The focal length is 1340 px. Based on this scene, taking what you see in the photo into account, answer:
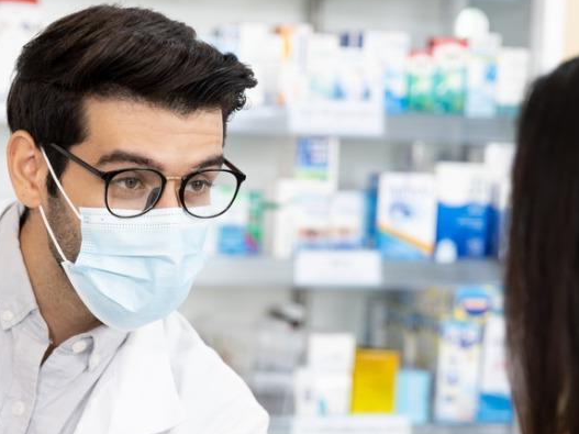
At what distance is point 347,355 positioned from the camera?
11.5 ft

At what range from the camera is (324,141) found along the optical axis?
3504 mm

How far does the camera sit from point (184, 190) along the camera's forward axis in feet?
6.11

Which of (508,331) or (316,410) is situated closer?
(508,331)

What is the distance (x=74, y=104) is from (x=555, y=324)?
3.41 feet

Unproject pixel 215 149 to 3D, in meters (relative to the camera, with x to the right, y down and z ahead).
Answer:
(-0.10, -0.09, 1.85)

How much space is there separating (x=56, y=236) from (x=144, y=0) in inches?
71.7

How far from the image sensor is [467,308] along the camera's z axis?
3618mm

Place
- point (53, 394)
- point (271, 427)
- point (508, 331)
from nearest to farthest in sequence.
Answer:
point (508, 331) < point (53, 394) < point (271, 427)

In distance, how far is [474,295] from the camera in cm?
364

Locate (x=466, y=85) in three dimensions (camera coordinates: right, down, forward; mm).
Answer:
(469, -349, 3605)

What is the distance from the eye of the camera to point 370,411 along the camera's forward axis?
3.56 meters

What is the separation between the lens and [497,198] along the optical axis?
12.0 feet

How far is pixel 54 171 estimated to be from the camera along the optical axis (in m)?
1.91

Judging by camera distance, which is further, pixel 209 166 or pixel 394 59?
pixel 394 59

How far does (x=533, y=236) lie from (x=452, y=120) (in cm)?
257

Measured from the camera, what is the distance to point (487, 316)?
3.64m

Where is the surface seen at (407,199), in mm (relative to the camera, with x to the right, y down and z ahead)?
(308, -46, 3544)

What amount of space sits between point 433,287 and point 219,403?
1871 millimetres

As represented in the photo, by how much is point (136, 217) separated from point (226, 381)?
0.28 m

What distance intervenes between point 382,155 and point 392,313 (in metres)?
0.46

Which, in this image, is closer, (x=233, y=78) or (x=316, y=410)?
(x=233, y=78)

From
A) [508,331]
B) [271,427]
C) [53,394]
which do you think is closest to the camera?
[508,331]
